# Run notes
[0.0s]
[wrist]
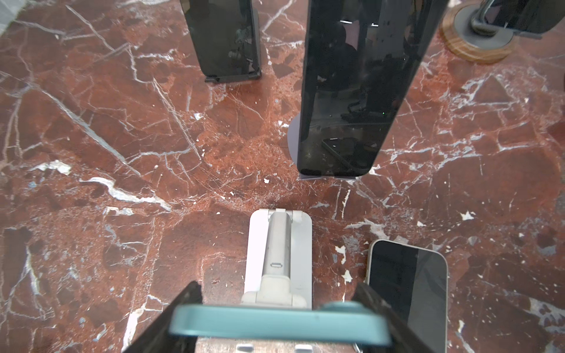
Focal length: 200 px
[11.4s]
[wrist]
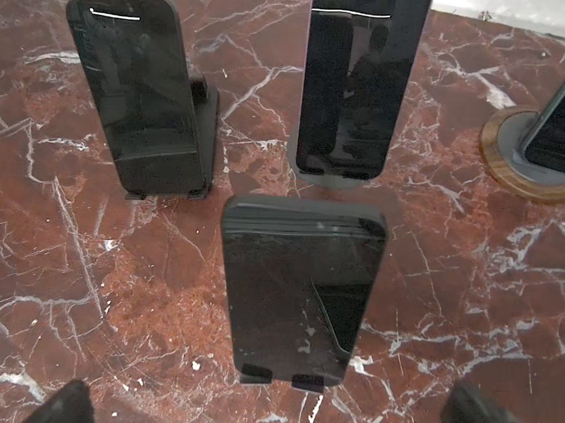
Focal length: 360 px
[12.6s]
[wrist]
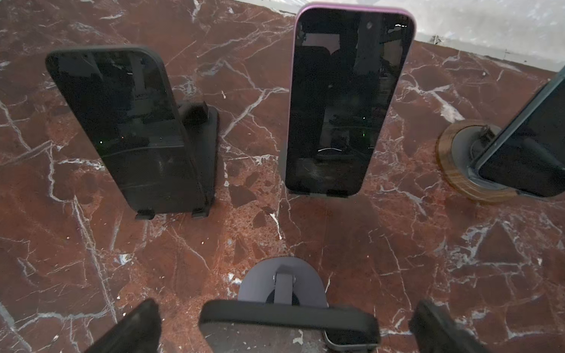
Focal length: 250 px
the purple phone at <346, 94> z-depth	6.8 inches
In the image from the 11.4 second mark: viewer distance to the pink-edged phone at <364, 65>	9.3 inches
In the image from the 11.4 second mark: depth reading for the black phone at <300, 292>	7.1 inches
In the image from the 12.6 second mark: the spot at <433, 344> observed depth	3.3 inches
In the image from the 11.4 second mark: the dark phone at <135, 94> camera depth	9.7 inches
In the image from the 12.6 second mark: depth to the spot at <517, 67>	13.0 inches
